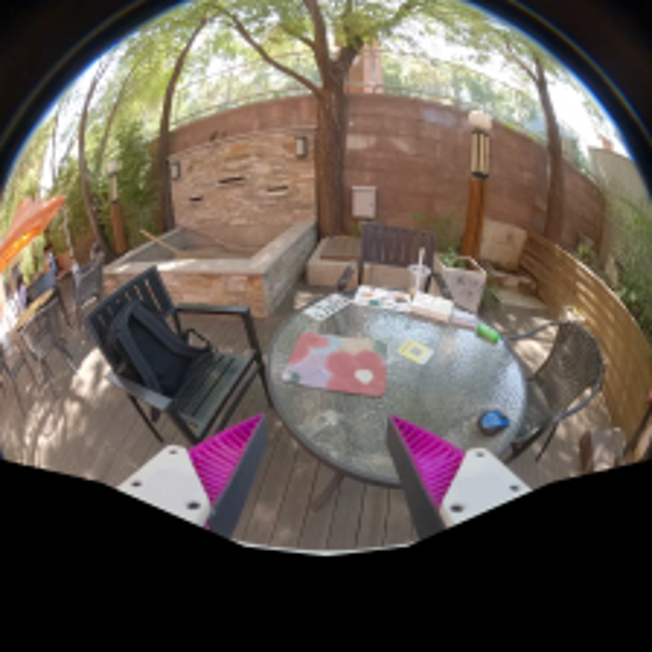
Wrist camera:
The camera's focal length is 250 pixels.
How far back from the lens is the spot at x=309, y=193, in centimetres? Roughly 315.1 cm from the viewpoint.
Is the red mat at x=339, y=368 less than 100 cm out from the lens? Yes
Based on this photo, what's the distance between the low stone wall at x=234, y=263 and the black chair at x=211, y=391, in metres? My estimate is 1.395 m.
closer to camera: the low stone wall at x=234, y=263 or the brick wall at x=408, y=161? The low stone wall, it seems.
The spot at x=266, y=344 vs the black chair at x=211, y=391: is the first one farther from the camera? Yes
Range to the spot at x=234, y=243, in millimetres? About 3711 mm from the camera.
